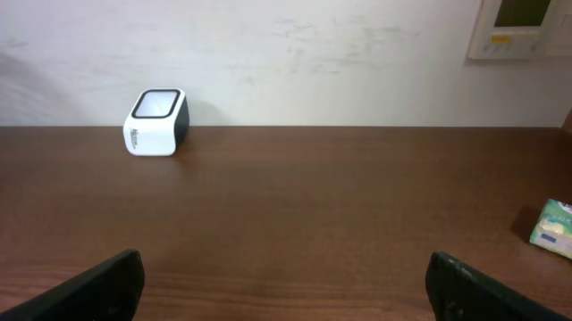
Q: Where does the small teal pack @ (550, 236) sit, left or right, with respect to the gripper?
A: Right.
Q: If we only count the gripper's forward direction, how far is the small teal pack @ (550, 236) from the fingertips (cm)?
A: About 18 cm.
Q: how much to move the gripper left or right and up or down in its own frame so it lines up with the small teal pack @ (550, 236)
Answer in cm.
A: 29 cm to the right and 13 cm down.
